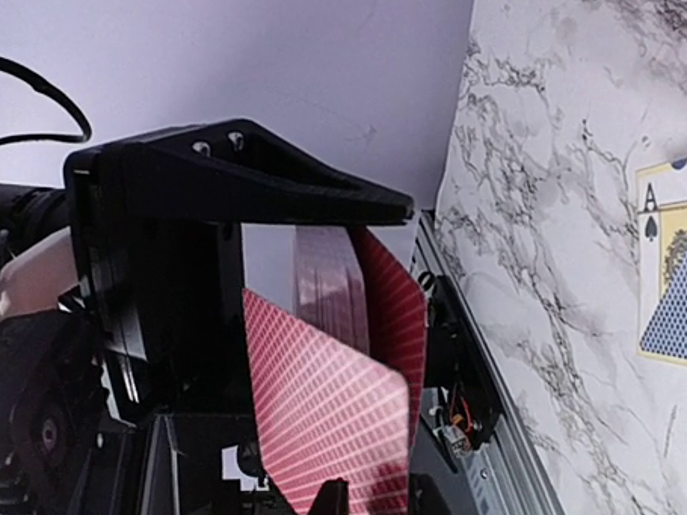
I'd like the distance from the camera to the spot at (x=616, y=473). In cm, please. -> Maybe 25cm.
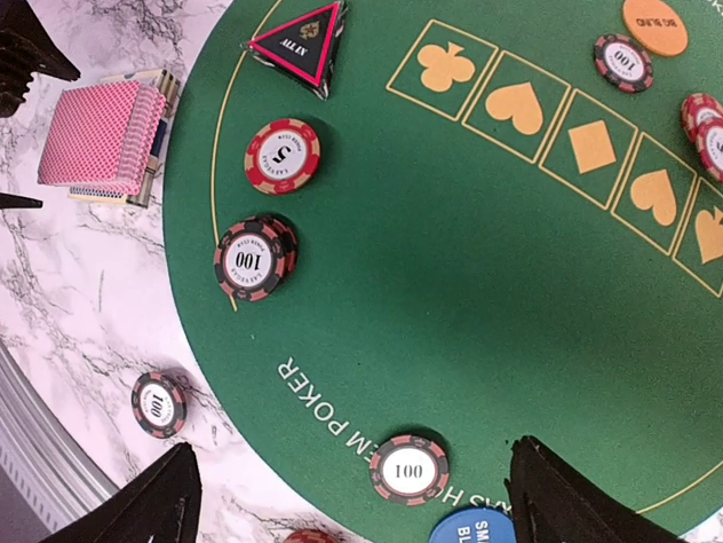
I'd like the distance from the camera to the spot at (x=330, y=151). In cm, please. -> Maybe 20cm.
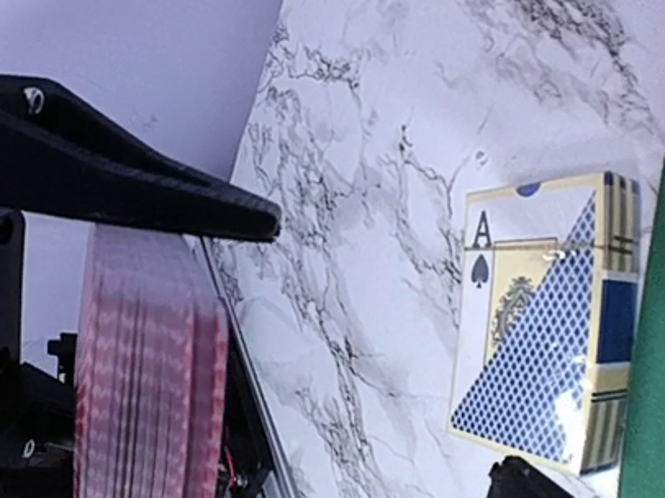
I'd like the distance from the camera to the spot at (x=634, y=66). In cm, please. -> Maybe 17cm.
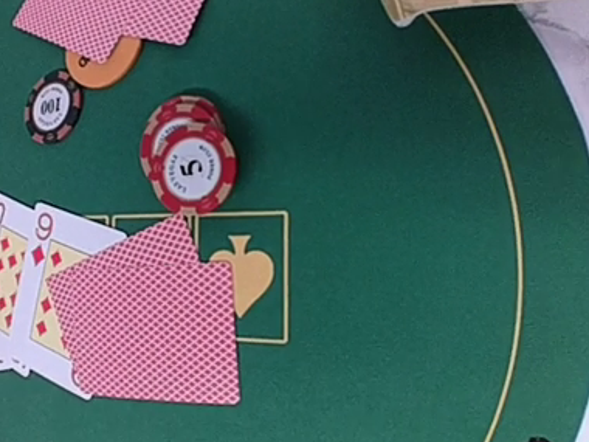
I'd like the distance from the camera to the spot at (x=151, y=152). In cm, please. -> Maybe 23cm.
